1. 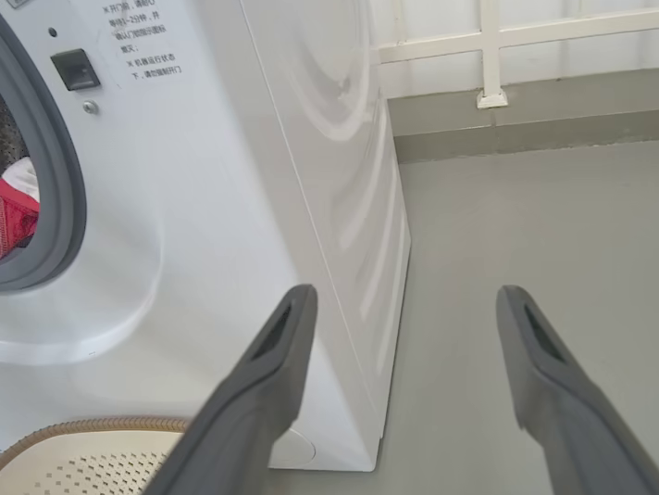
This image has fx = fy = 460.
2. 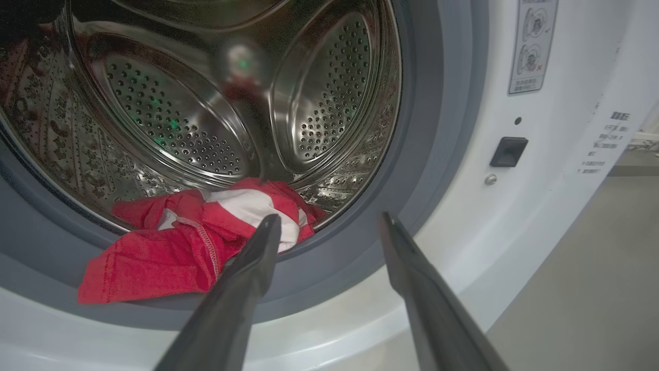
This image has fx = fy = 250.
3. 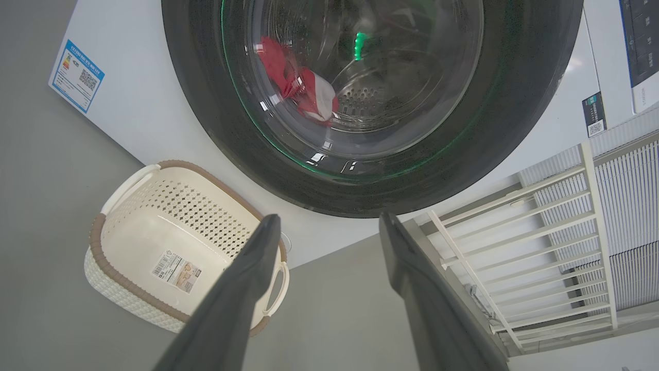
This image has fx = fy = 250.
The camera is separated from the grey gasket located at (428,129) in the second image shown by 159mm.
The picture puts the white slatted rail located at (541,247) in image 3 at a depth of 1683mm.
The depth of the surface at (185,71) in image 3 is 335mm.
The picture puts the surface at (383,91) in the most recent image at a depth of 431mm.
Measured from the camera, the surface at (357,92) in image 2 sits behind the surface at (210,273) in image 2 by 233mm.
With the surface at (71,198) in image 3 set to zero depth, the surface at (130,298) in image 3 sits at -81mm.
